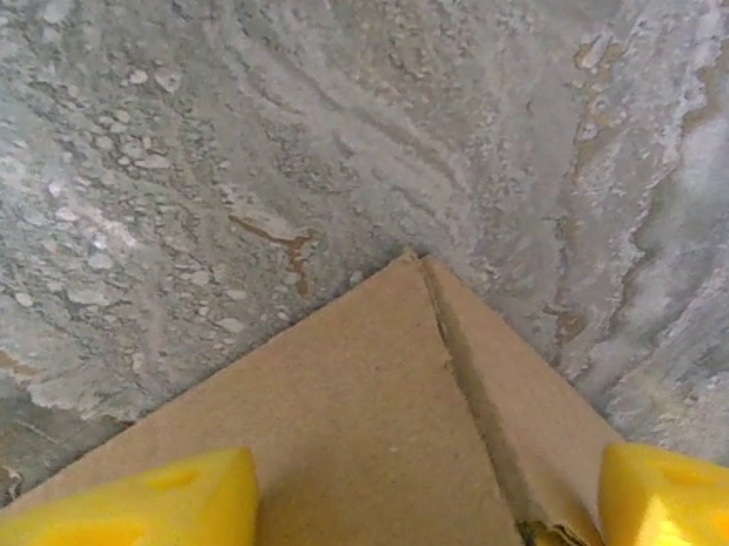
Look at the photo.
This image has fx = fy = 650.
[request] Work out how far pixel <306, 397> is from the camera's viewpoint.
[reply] roughly 102 millimeters
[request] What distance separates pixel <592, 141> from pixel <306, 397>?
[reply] roughly 60 millimeters
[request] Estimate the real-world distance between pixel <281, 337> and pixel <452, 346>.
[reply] roughly 36 millimeters
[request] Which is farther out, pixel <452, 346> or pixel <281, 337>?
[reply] pixel <281, 337>
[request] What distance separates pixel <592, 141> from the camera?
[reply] roughly 100 millimeters
